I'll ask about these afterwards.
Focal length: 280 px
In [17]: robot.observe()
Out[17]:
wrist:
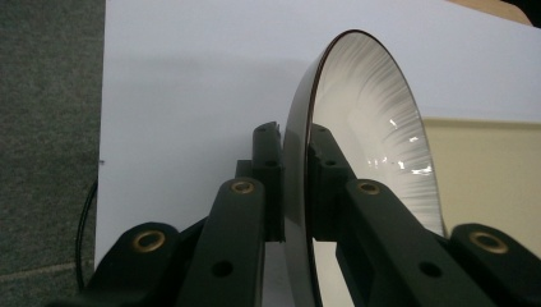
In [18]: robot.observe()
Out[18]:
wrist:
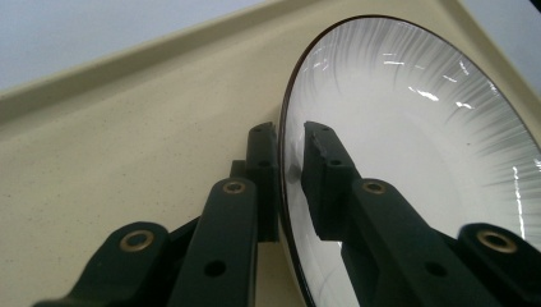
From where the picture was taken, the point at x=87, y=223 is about 94 mm away.
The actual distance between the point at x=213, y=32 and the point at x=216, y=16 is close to 23 mm.
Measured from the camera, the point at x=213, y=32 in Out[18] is 133 mm away.
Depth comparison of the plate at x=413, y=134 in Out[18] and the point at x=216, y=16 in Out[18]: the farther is the plate at x=413, y=134 in Out[18].
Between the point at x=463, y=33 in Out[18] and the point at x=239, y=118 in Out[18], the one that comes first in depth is the point at x=239, y=118 in Out[18].
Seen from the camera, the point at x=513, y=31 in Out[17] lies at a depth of 494 mm.
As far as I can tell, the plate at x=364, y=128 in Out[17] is 200 mm from the camera.
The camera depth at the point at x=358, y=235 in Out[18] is 70 mm.
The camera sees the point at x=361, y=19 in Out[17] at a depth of 308 mm.
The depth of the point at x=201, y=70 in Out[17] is 199 mm.
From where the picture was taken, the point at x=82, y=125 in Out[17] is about 788 mm away.
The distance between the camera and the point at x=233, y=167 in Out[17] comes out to 181 mm.
